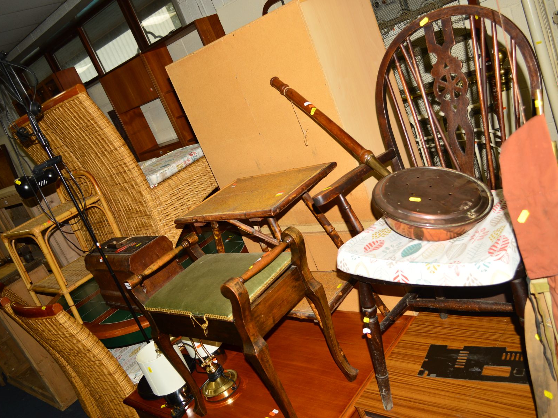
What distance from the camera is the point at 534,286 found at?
0.84 metres

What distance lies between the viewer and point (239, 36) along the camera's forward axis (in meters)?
1.64

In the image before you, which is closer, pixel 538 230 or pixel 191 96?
pixel 538 230

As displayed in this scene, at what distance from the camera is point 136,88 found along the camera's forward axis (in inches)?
163

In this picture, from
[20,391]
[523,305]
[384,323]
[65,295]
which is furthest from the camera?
[20,391]

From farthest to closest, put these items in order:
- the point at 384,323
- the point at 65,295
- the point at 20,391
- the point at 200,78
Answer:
the point at 20,391, the point at 65,295, the point at 200,78, the point at 384,323

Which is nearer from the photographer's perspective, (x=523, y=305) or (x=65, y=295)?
(x=523, y=305)

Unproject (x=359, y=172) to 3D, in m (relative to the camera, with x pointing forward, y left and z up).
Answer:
(1.29, -0.26, 0.12)

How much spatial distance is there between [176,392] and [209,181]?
1210mm

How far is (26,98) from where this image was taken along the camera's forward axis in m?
1.83

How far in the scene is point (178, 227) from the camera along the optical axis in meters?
2.29

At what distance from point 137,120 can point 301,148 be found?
3.49 meters

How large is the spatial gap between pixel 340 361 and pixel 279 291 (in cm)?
42

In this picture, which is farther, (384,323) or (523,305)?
(384,323)

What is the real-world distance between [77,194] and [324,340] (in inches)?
67.9

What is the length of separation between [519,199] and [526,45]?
1.66ft

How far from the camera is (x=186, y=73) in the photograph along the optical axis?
1892 mm

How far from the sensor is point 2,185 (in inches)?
252

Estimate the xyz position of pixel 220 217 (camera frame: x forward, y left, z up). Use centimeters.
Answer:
(148, 22, -3)

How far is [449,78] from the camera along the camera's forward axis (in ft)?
4.14

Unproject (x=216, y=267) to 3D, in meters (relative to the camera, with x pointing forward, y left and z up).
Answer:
(1.45, 0.23, -0.21)

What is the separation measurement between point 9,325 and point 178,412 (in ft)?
6.28

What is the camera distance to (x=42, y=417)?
115 inches
